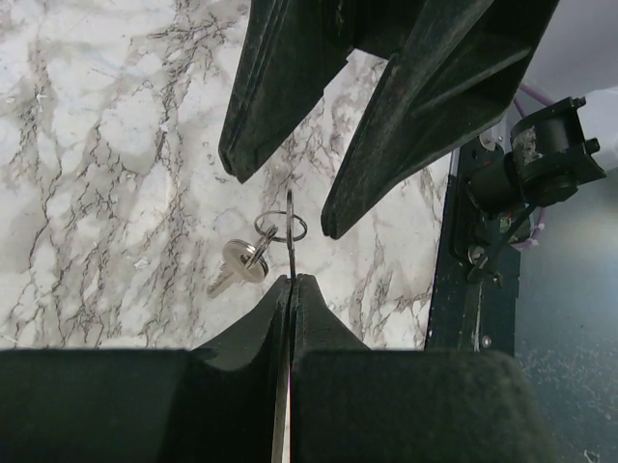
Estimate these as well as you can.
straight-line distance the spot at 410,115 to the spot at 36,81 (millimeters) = 320
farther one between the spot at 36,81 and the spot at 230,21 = spot at 230,21
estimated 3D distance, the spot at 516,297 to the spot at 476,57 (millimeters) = 424
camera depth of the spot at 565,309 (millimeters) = 497
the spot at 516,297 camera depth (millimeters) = 461
